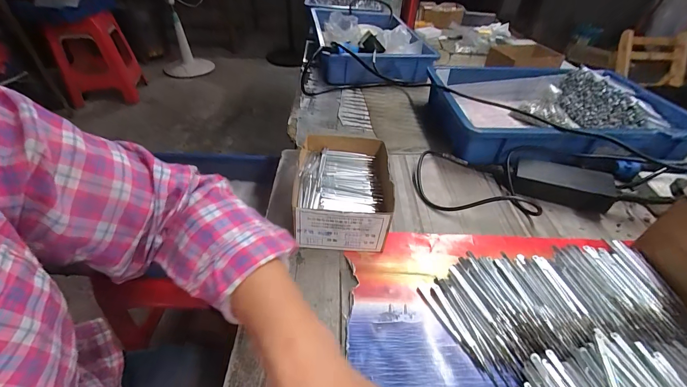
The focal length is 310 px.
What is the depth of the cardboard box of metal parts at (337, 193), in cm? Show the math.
Endpoints: (341, 135), (341, 250)
True size ≈ 16.0 cm
Size in pixels = 250 − 135 = 115 px
Depth = focal length × true size ÷ size in pixels = 310 × 16.0 ÷ 115 = 43.1 cm
